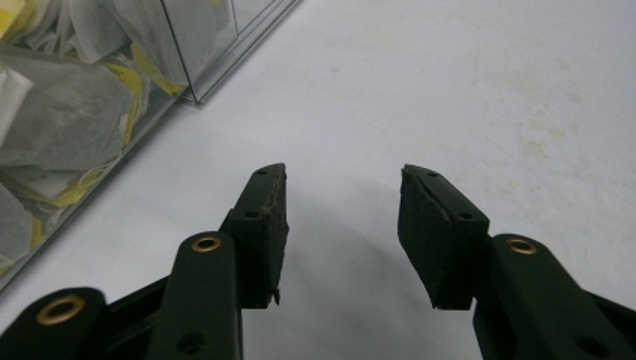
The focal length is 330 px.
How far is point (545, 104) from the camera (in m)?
0.165
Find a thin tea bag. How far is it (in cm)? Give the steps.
Position in the image: (65, 135)
Edge pixels: (59, 168), (67, 62)
Size in the image = √((67 − 59)² + (168 − 62)²) = 106 px
Real size ≈ 3.5 cm
Distance = focal length × real size ÷ size in the image = 330 × 3.5 ÷ 106 = 10.9 cm
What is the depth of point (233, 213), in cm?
7.2
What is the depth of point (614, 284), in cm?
11.3
